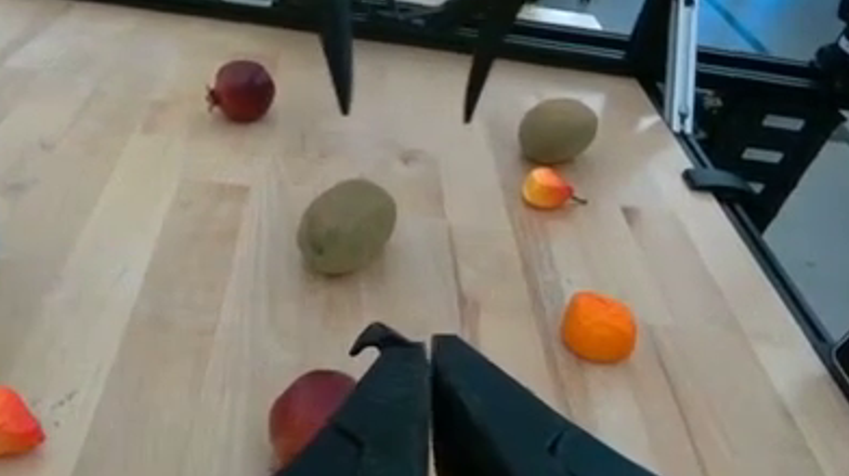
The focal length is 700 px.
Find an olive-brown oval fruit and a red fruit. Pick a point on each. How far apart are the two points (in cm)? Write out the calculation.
Olive-brown oval fruit: at (557, 130), depth ~ 55.7 cm
Red fruit: at (245, 87), depth ~ 54.2 cm
Gap across the image ~ 24.7 cm
Depth gap = 55.7 - 54.2 = 1.5 cm
Straight-line distance = sqrt(gap across the image**2 + depth gap**2) = sqrt(24.7**2 + 1.5**2) = 24.7 cm
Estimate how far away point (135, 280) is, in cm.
40.6
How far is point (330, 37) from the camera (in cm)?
35.9
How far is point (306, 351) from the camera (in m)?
0.383
